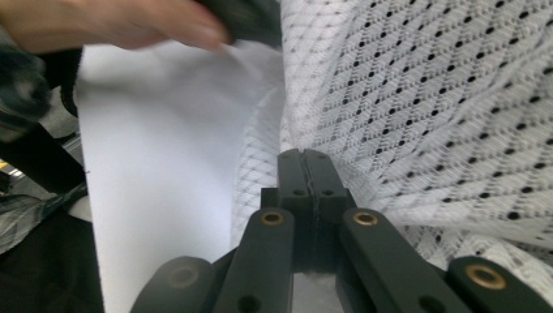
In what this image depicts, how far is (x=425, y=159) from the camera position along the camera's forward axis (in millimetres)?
110

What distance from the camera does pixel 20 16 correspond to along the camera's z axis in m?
0.203

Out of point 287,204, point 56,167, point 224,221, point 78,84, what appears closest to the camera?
point 287,204

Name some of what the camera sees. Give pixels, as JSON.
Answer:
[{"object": "mesh cloth", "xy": [424, 98]}]

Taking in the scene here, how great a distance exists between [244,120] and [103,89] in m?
0.162

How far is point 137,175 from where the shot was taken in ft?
0.658

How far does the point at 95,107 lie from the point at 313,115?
0.706 feet

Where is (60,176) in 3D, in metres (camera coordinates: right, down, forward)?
(-0.346, 0.033, 0.451)

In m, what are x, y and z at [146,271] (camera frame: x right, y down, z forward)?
(-0.074, 0.067, 0.162)

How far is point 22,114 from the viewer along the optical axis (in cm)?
25.5

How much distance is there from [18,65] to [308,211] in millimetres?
285

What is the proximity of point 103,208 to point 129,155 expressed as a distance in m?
0.041

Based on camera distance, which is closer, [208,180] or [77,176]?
[208,180]

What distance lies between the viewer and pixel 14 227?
0.951ft

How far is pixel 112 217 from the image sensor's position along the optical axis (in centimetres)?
18.9

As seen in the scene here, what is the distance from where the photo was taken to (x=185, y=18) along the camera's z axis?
0.141m

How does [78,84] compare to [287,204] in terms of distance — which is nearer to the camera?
[287,204]

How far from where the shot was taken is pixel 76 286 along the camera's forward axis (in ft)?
0.821
